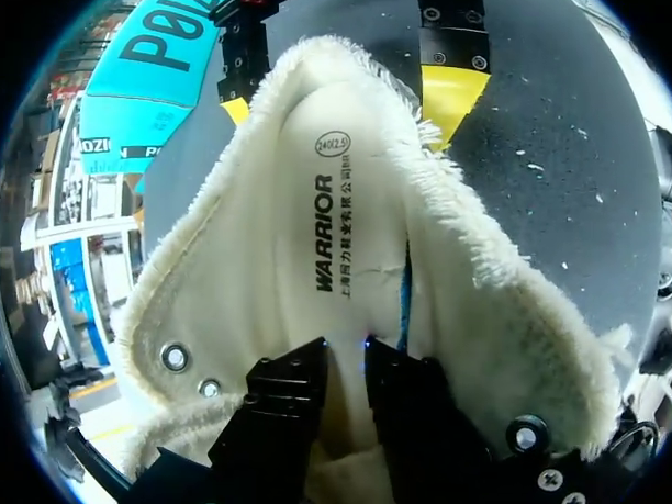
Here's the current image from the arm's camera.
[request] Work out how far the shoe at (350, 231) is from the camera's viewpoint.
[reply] About 9.2 cm.
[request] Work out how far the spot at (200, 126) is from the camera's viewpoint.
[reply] About 17.5 cm.
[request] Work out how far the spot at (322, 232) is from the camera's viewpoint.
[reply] About 9.7 cm.
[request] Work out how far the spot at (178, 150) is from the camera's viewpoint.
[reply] About 20.2 cm.
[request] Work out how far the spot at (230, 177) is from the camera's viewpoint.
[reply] About 7.5 cm.
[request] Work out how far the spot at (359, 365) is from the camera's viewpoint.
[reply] About 9.6 cm.
